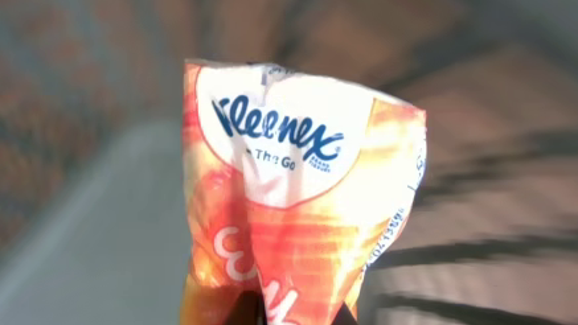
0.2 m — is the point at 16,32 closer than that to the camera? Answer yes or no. no
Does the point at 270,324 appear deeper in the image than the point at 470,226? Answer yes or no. no
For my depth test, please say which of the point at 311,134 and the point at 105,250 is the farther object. The point at 105,250, I'd say.
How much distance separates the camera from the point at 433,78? Its depth is about 0.377 m.
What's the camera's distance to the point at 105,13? The depth is 0.359 m.
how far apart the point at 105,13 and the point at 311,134 Approximately 0.338 m.
